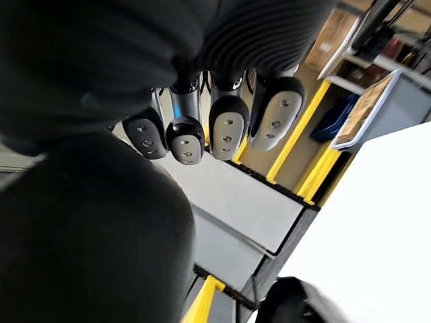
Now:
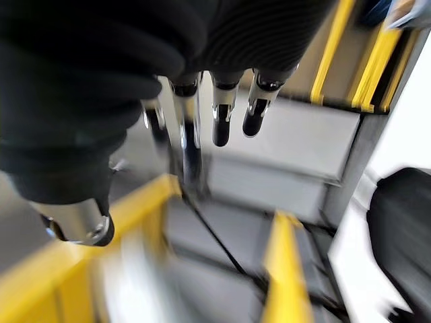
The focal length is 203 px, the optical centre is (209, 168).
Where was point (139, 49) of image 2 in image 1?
on the gripper
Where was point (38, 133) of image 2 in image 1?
on the gripper
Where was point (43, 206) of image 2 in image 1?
on the gripper
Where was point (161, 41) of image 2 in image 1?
on the gripper
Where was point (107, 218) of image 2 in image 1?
on the gripper
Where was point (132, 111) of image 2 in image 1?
on the gripper
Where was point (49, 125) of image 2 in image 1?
on the gripper
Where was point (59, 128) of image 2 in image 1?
on the gripper
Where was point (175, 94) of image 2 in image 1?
on the gripper
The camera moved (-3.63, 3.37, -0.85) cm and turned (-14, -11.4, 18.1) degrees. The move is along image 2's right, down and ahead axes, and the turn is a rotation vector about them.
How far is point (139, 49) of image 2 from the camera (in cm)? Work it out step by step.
In image 1: it moves with the camera, so can't triangulate
Depth ≈ 5.0 cm
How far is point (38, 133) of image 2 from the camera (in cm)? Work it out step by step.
In image 1: it moves with the camera, so can't triangulate
Depth ≈ 4.7 cm
